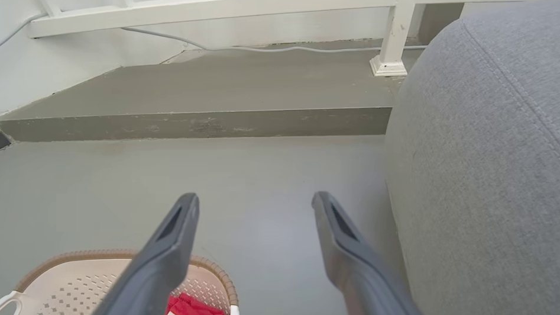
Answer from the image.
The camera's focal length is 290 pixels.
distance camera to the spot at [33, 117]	67 centimeters
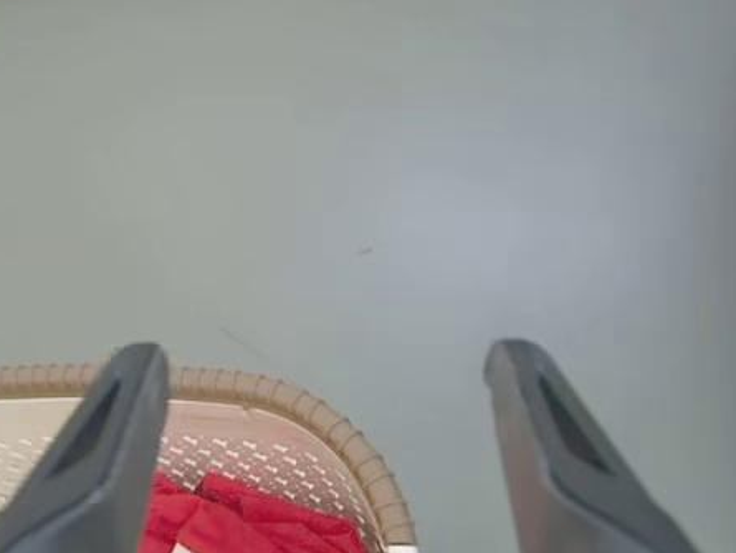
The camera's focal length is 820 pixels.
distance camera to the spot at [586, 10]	47 centimeters
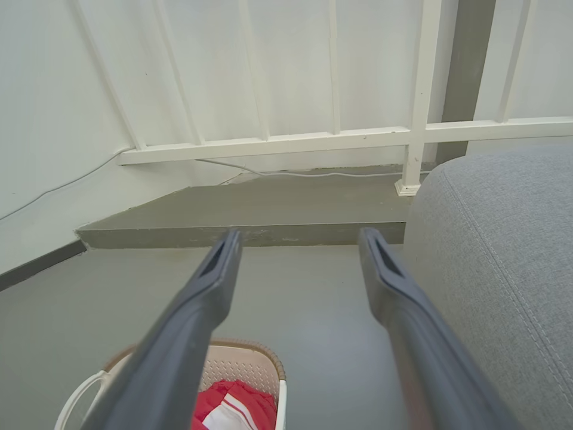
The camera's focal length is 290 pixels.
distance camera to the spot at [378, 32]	79 centimeters
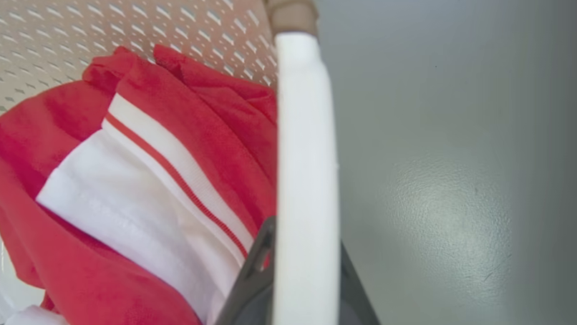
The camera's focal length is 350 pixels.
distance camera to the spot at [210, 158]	16 centimeters
